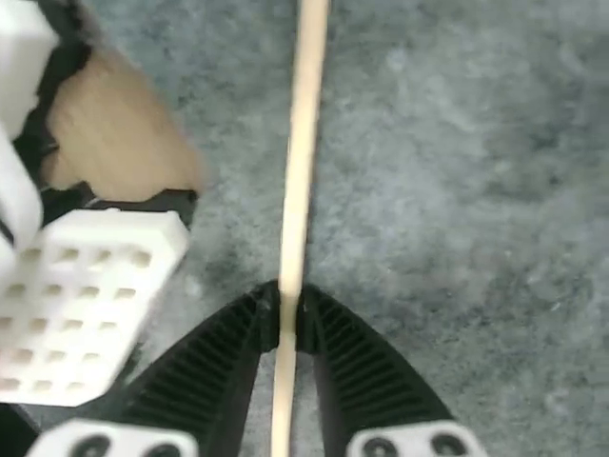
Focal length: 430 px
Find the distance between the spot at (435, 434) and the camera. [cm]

7.5

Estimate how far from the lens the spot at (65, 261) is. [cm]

10.8

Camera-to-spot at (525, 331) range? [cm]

12.9

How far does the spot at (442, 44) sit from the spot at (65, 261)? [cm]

10.6

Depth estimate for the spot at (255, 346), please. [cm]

10.8

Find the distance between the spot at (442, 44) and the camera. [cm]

10.4

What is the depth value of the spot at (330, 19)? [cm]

10.3

